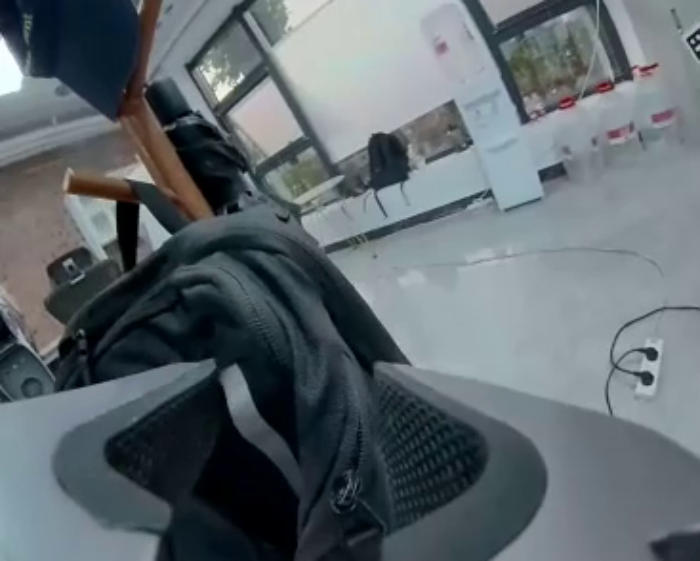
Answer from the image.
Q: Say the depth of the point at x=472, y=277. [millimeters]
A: Somewhere near 1436 mm.
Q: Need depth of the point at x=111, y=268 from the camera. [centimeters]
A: Roughly 136.0 cm from the viewpoint.
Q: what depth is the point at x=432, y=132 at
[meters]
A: That's 2.100 m.
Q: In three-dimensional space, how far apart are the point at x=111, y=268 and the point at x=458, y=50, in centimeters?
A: Somewhere around 246.3 cm.
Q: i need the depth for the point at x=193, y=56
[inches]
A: That's 86.6 in.
